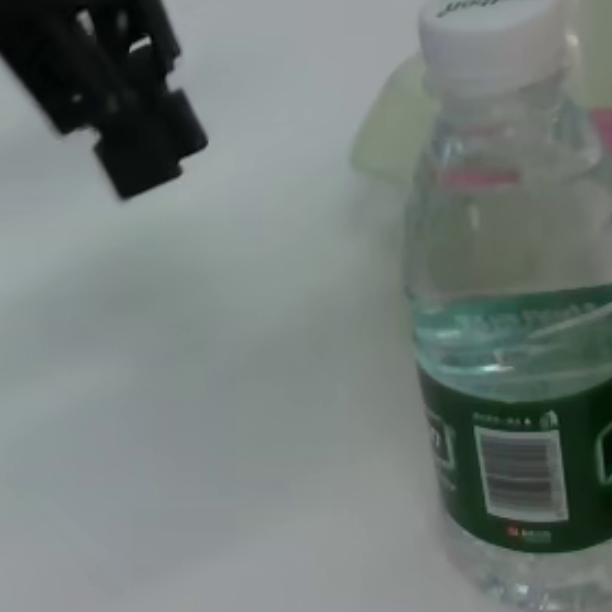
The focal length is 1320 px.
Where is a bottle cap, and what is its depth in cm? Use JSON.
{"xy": [494, 29], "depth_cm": 29.5}
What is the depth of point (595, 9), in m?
0.583
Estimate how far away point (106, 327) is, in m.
0.564
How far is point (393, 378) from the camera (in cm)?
48.8
